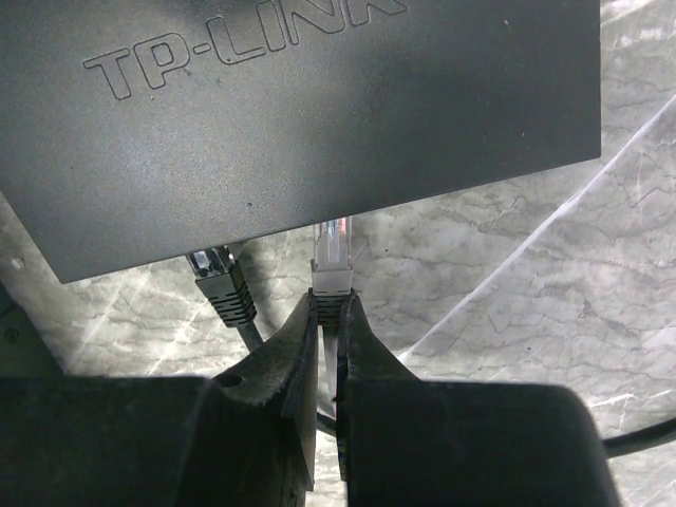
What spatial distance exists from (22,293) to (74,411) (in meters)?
0.166

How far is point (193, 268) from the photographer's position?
0.131 meters

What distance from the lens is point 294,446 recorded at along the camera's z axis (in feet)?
0.202

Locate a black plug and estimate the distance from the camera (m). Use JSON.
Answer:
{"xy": [217, 277], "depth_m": 0.133}

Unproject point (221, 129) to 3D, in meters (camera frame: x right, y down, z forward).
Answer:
(-0.031, -0.031, 0.104)

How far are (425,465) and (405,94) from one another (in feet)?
0.287

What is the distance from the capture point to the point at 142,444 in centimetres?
3.1

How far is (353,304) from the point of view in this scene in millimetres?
128

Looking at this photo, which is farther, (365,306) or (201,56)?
(365,306)

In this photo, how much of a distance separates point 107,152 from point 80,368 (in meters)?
0.115

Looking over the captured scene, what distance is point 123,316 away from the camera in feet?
0.535

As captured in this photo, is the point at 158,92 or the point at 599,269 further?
the point at 599,269

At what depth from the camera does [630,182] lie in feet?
0.428

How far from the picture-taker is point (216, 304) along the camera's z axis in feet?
0.460

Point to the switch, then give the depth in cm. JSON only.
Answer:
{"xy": [317, 115], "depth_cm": 10.2}

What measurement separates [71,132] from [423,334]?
0.130 metres

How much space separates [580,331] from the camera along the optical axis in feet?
0.511

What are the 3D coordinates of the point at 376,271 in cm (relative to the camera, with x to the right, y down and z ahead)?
(1.1, 0.7, 14.9)

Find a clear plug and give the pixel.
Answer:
(332, 254)

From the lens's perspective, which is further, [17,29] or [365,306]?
[365,306]
